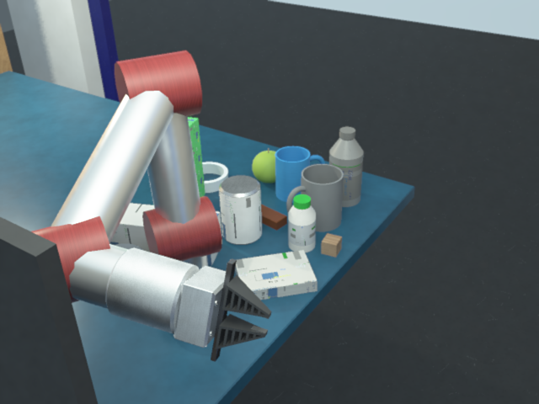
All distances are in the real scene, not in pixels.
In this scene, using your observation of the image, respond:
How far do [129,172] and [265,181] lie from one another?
593 millimetres

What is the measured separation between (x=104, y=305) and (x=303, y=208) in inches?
19.28

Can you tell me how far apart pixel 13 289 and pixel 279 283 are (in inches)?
20.53

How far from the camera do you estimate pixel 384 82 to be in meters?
4.205

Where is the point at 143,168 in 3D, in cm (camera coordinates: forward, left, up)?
(73.7, 15.3, 4.0)

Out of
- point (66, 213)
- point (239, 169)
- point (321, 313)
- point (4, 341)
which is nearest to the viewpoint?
point (4, 341)

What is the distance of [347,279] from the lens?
2.420 meters

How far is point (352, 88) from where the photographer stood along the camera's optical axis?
162.50 inches

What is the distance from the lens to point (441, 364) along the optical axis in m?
2.033

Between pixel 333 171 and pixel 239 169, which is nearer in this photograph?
pixel 333 171

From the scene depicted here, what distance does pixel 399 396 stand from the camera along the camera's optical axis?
1.925 metres

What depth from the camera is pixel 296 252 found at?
1.058 meters

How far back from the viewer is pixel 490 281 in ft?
7.840

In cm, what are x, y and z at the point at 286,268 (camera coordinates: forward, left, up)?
(102.1, -2.9, -11.1)

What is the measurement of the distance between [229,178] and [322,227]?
0.648 ft

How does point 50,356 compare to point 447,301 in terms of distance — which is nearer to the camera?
point 50,356

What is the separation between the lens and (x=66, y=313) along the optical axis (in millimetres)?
519
